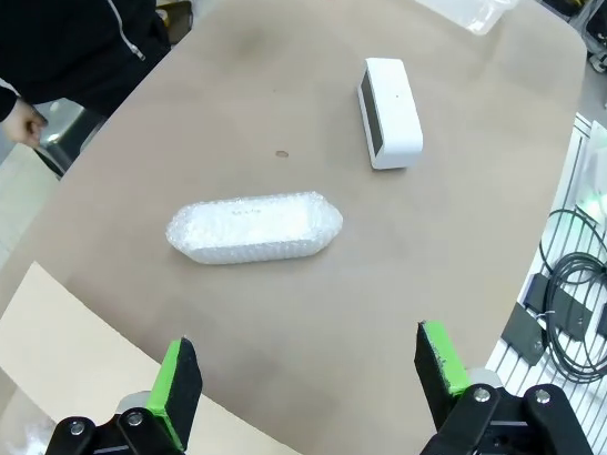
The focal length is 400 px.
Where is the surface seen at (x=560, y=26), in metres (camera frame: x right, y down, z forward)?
(0.517, -0.397, 0.609)

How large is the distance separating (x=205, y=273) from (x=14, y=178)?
148.5 centimetres

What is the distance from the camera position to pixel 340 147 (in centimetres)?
50.8

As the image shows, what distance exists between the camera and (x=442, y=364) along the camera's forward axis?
0.111 meters

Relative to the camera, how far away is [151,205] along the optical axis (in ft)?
1.566

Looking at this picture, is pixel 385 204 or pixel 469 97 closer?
pixel 385 204

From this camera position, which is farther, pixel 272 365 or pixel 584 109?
pixel 584 109

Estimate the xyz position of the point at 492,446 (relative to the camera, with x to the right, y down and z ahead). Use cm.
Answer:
(5.3, 6.0, 9.1)

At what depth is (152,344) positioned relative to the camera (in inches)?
16.98

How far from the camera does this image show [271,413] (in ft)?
1.368

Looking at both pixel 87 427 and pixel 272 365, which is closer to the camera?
pixel 87 427

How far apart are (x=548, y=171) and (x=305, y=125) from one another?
364 millimetres

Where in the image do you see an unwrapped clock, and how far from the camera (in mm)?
[391,111], 445 mm

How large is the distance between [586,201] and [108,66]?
0.894 metres

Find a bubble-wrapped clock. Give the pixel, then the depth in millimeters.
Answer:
[255,229], 394 millimeters

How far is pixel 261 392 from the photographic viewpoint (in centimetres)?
42.3

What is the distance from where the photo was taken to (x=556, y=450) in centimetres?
6.9

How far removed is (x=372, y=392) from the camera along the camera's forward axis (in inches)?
16.84

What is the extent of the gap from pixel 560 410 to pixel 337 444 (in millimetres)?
384
